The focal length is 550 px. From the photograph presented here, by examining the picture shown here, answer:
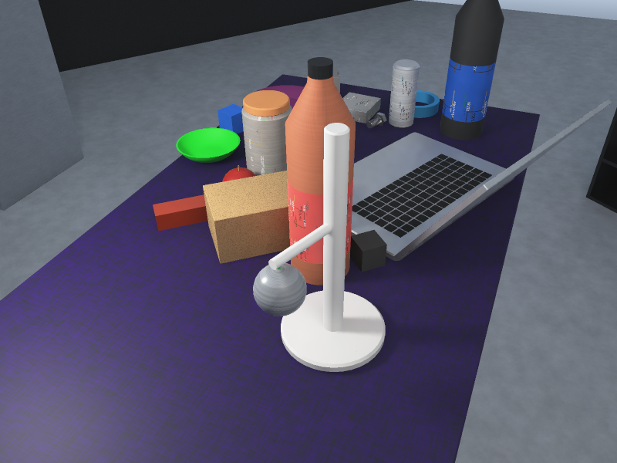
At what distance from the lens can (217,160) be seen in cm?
105.6

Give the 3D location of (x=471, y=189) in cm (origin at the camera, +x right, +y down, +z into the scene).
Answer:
(28.6, -7.4, 97.0)

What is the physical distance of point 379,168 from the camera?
103.1 cm

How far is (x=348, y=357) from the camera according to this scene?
672 millimetres

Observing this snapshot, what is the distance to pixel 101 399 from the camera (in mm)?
645

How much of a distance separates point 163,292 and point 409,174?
1.597 ft

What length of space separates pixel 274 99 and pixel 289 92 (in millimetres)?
391

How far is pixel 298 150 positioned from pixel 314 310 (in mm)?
214

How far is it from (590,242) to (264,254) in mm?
1909

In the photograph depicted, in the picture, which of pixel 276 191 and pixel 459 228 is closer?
pixel 276 191

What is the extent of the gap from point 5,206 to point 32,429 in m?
2.239

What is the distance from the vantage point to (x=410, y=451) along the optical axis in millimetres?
587

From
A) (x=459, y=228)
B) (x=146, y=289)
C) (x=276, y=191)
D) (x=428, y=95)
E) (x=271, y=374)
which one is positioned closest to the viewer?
(x=271, y=374)

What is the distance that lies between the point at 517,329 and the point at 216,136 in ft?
4.345

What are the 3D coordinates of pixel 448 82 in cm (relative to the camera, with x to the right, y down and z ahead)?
(27.9, -29.6, 110.4)

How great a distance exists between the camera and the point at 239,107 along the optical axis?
117.6 cm

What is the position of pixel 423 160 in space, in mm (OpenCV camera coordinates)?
(219, -134, 1051)

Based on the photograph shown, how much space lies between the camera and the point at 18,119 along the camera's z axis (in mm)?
2500

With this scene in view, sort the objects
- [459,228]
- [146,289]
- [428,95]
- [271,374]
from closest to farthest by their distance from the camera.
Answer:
[271,374] < [146,289] < [459,228] < [428,95]

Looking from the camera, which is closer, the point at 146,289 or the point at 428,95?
the point at 146,289

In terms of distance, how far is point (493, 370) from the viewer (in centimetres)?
178.4

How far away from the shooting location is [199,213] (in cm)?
91.1
